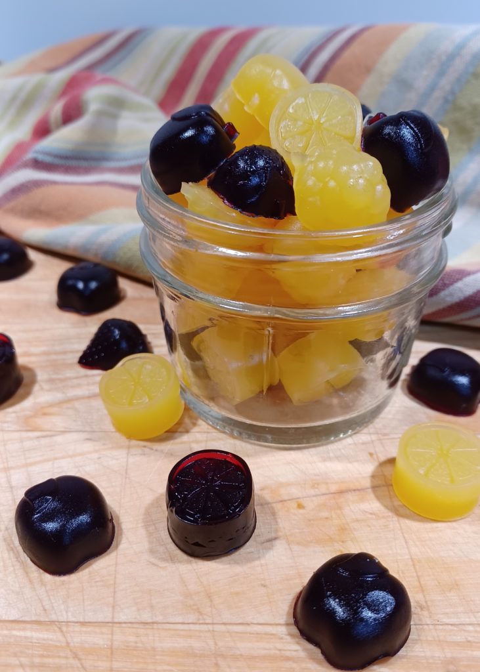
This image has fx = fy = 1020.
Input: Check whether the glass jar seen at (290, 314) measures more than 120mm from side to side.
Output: No
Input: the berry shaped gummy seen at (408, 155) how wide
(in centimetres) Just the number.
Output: 2.0
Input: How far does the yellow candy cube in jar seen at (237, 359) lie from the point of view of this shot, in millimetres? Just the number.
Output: 238
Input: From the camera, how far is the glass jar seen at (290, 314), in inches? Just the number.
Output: 8.8
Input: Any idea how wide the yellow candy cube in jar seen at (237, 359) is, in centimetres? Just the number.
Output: 2.0
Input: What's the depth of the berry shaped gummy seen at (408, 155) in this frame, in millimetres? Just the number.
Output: 218
